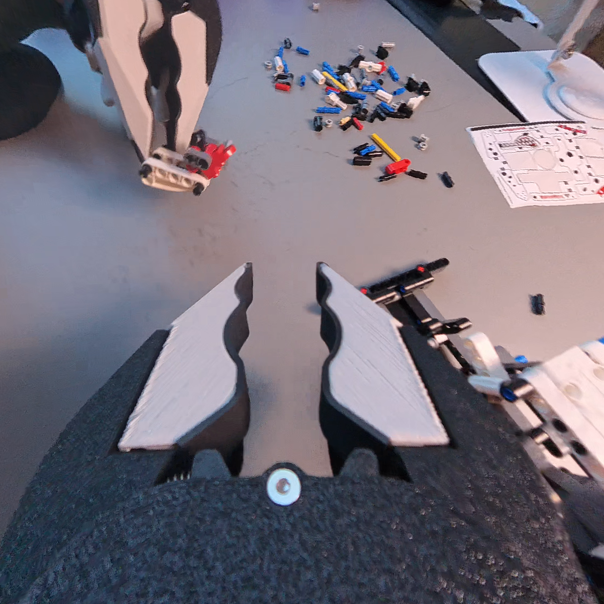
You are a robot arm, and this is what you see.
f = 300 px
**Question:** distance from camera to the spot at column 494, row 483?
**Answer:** 5.9cm

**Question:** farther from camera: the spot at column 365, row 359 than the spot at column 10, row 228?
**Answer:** no

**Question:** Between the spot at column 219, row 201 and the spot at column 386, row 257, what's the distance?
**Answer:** 14.2cm

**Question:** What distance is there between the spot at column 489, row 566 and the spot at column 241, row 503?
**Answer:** 3.8cm

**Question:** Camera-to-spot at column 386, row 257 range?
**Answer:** 23.5cm

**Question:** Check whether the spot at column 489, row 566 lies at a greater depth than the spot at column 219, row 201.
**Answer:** no

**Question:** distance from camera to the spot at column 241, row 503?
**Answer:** 5.0cm

